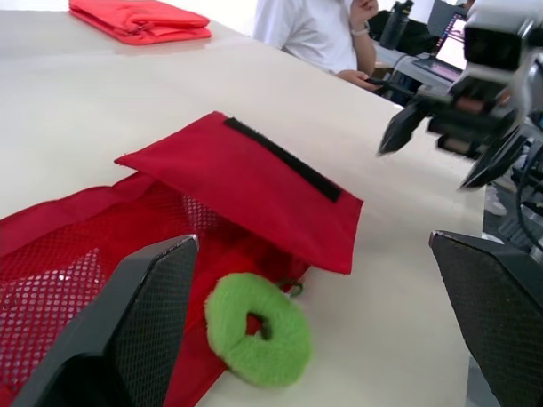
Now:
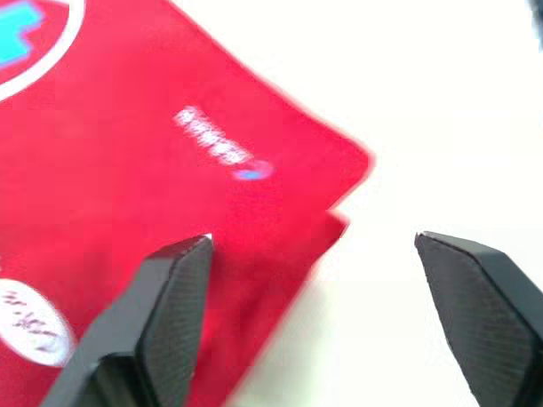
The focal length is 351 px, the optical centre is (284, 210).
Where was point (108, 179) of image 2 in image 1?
[208, 188]
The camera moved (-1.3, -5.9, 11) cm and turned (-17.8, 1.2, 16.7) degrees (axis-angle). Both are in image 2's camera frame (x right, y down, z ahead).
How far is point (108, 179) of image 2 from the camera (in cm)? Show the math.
In image 1: (208, 188)
Lens distortion: small
Without the rotation = (208, 188) rotated by (17.8, -1.2, -16.7) degrees = (176, 100)
Parallax in y = 100 - 179 = -79 px
Pixels from centre = 100 - 210 = -110 px
Depth = (focal length × move down - pixels from centre × move ahead) / parallax = (351 × (-5.9) - (-110) × 11) / (-79) = (-2070.9 - (-1210)) / (-79) = -860.9 / (-79) = 10.9 cm
